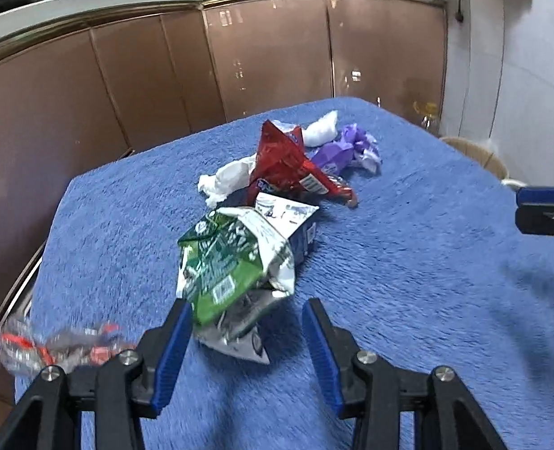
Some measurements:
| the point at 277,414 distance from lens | 0.141 m |
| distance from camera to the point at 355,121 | 0.420 m |
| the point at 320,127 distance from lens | 0.352 m |
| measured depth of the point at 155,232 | 0.270 m |
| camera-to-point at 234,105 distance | 1.045 m |
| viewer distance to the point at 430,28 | 0.682 m |
